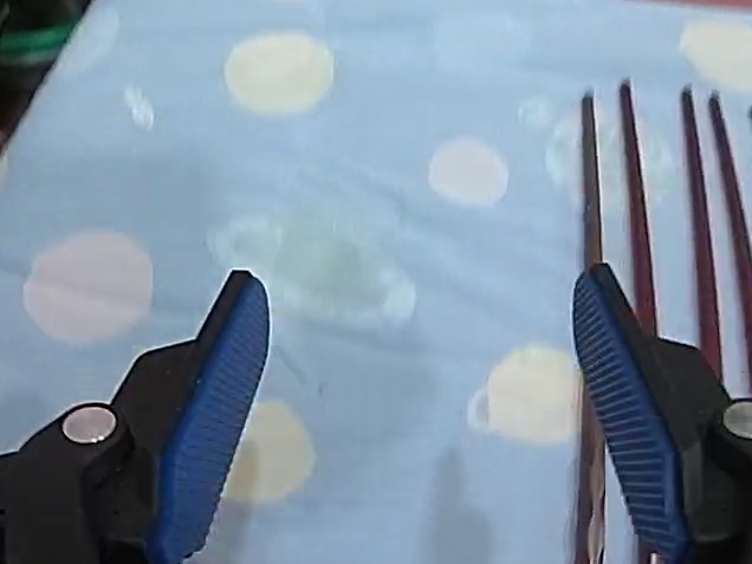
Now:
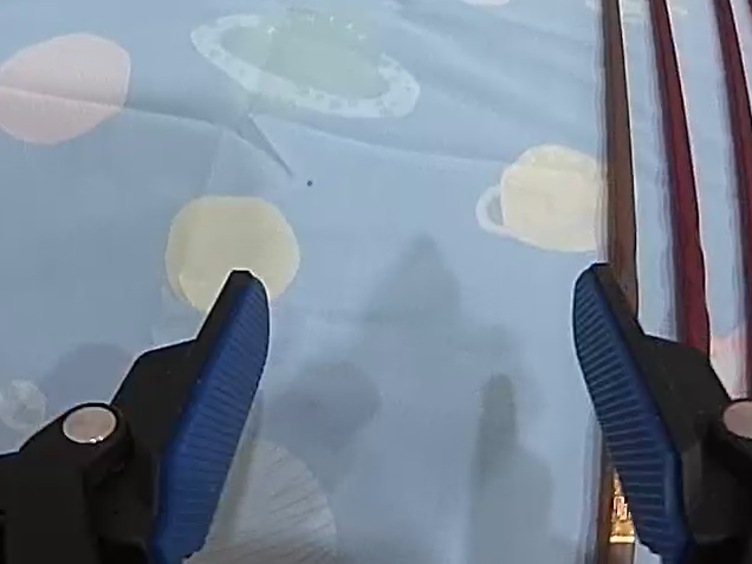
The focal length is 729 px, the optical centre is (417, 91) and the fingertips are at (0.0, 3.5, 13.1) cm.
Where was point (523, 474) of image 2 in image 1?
out of view
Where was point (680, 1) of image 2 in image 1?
[657, 187]
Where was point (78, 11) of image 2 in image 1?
[100, 206]
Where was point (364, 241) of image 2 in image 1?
[370, 442]
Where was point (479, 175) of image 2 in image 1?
[469, 377]
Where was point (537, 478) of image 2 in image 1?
out of view
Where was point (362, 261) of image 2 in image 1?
[368, 460]
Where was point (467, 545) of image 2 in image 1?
out of view
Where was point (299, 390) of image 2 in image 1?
[313, 561]
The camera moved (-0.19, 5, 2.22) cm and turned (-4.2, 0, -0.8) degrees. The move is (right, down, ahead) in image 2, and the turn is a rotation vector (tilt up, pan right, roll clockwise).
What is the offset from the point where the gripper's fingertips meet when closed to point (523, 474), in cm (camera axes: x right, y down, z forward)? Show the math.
In image 1: out of view, so can't triangulate
Estimated depth ≈ 14.8 cm
Right of the camera ≈ 2.4 cm
Down from the camera ≈ 8.7 cm
Offset = (right, down, depth) - fingertips = (2.4, 8.7, 14.8) - (0.0, 3.5, 13.1) = (2.4, 5.2, 1.7) cm
If I closed now, would that point be between the fingertips? no
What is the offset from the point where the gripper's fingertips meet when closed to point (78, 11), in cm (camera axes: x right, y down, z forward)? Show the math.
In image 1: (100, 206)
Lens distortion: too large to triangulate
Estimated depth ≈ 22.8 cm
Right of the camera ≈ -11.5 cm
Down from the camera ≈ -2.7 cm
Offset = (right, down, depth) - fingertips = (-11.5, -2.7, 22.8) - (0.0, 3.5, 13.1) = (-11.5, -6.2, 9.7) cm
If I closed now, would that point be between the fingertips? no
